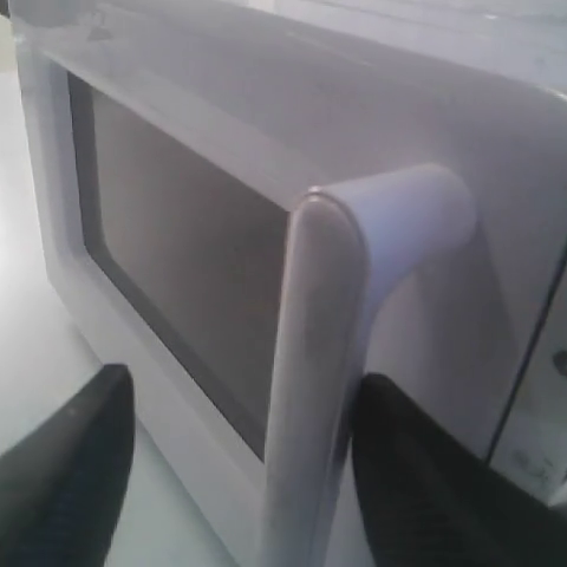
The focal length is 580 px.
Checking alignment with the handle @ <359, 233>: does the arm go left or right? right
